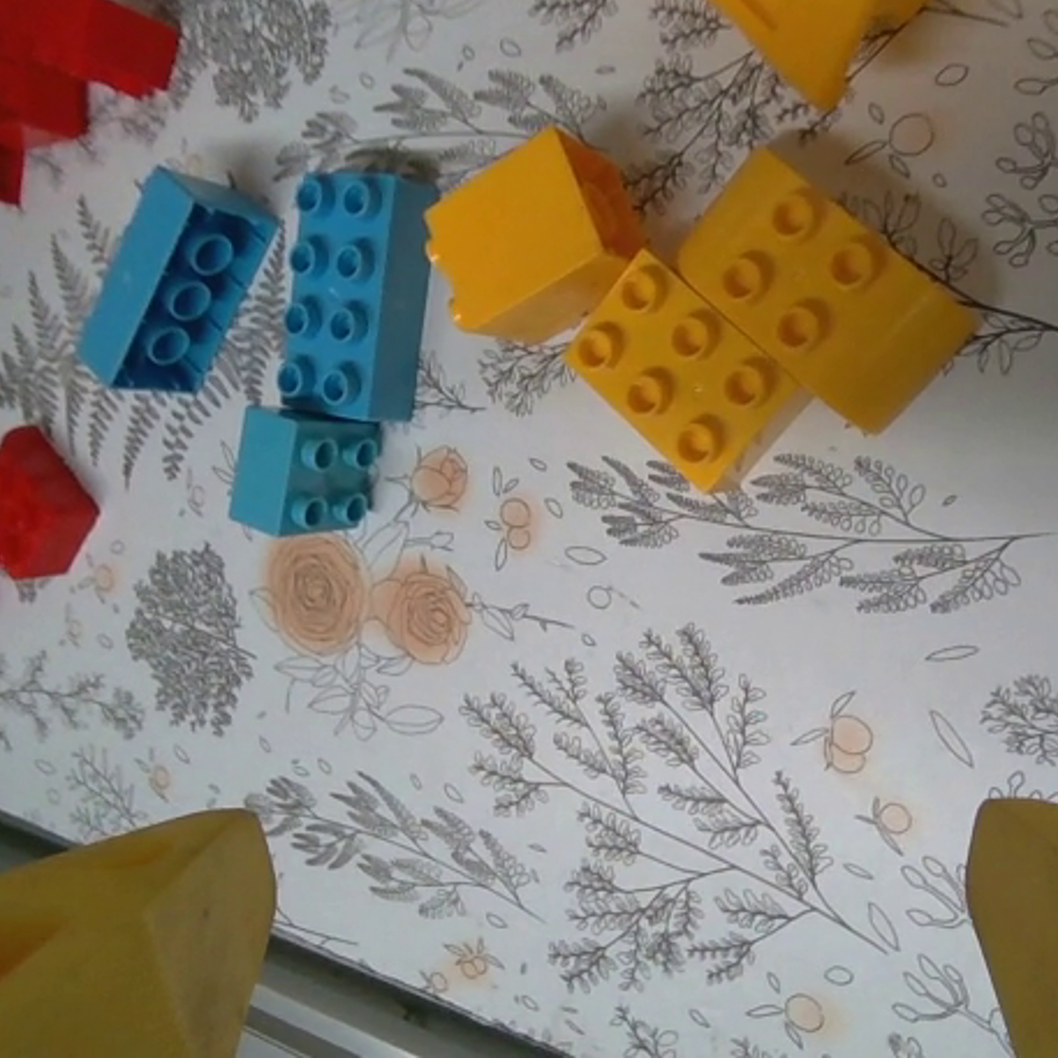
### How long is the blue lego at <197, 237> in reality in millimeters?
About 66 mm.

